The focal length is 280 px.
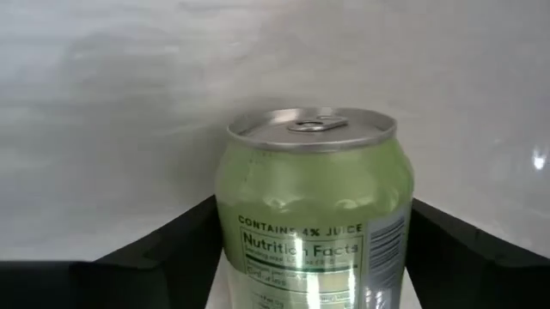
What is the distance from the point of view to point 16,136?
0.085 meters

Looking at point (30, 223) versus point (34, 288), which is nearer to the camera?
point (34, 288)

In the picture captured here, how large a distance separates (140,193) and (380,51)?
133mm

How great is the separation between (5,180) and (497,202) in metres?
0.344

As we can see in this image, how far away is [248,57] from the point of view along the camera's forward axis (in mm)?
113

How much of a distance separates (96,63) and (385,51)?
0.433ft

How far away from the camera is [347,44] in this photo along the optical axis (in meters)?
0.134

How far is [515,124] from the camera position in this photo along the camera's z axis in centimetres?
23.6

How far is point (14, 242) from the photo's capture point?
9.3 cm

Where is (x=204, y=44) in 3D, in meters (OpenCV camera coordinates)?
(-0.027, -0.043, 0.104)

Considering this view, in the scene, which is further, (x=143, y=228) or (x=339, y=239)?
(x=143, y=228)

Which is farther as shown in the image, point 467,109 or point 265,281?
point 467,109

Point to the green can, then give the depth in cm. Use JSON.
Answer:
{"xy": [314, 214], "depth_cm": 6.7}

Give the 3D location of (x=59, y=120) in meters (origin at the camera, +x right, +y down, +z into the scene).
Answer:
(-0.071, -0.012, 0.089)

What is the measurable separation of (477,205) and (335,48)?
0.210m

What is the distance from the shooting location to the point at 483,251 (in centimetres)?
6.3

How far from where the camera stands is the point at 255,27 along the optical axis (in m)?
0.112

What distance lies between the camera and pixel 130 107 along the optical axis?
0.321ft
